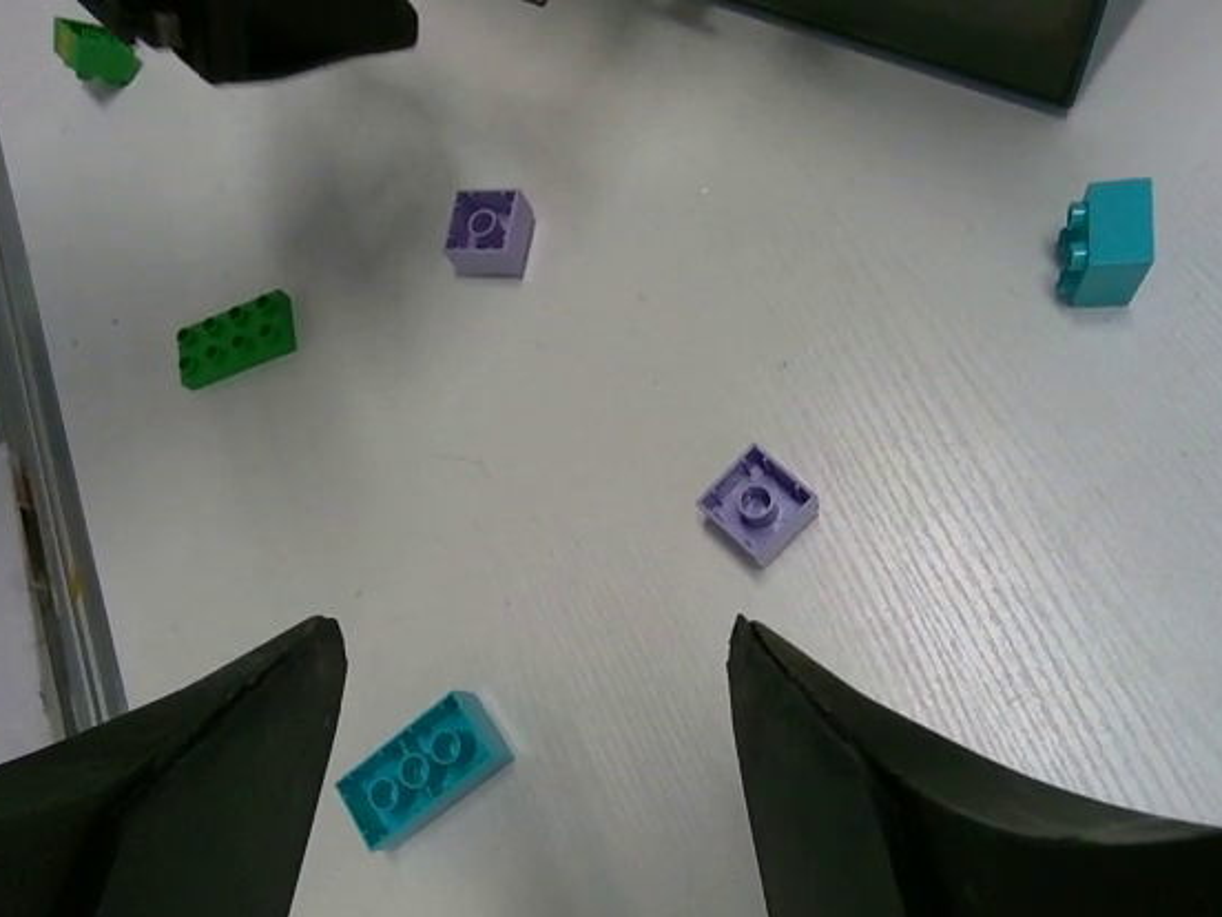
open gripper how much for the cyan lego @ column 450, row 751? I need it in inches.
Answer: ~1.4 inches
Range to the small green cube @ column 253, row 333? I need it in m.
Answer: ~0.430 meters
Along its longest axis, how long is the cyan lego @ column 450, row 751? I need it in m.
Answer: ~0.067 meters
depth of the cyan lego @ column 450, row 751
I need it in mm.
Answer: ~348 millimeters
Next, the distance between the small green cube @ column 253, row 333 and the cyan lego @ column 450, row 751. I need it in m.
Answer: ~0.233 meters
